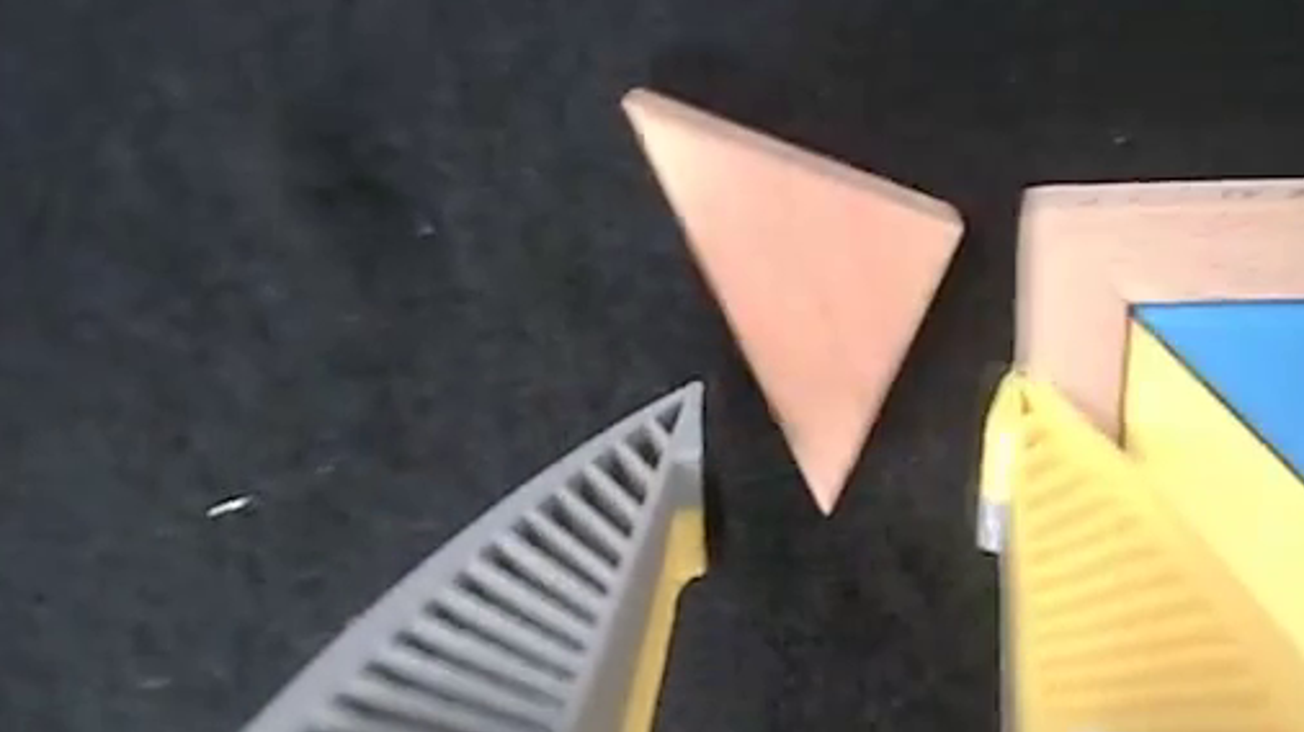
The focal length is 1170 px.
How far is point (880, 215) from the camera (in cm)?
11.9
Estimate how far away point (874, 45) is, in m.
0.116
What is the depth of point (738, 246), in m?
0.120
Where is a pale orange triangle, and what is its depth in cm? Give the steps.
Location: (805, 271)
Edges: (721, 306), (935, 199)
Size in the image = √((935 - 721)² + (306 - 199)²) = 239 px
Real size ≈ 2.5 cm
Distance from the camera = focal length · real size / size in the image = 1170 · 2.5 / 239 = 12.2 cm
